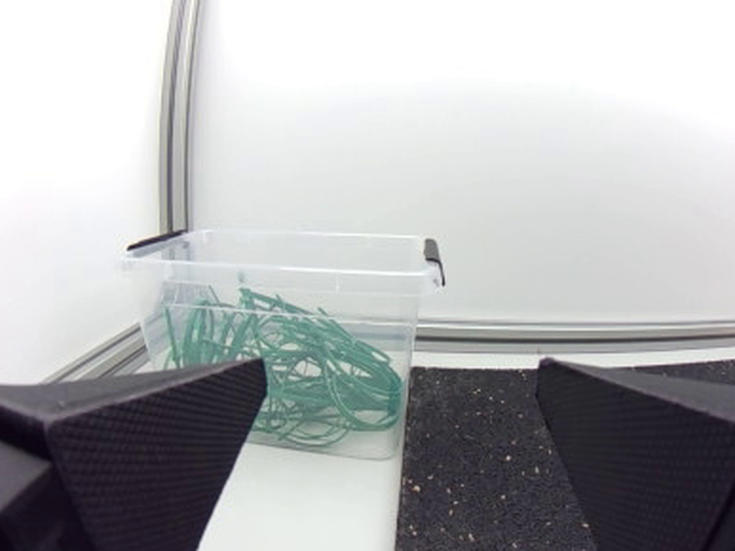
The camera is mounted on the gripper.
### Looking from the camera, how much further away is point x=528, y=367 than point x=354, y=485 (cm)? Tell me briefly.
Something like 21.3 cm.

### What's the spatial distance between point x=528, y=367 and point x=59, y=170 (cm)? Tell me briefly.
About 63.1 cm, straight-line.

### How much distance separates the camera from point x=561, y=479 (cm)? Tell me briefly.
29.7 cm.

### How much is the distance from point x=620, y=475 to point x=601, y=86 (cm)? Tell me briefly.
Straight line: 64.0 cm.

### What's the depth to point x=620, y=475 (cm)? Tell me briefly.
The camera is 6.4 cm from point x=620, y=475.

### What's the distance from my viewpoint to point x=59, y=170 (cm)? Tell me briefly.
Maybe 38.8 cm.

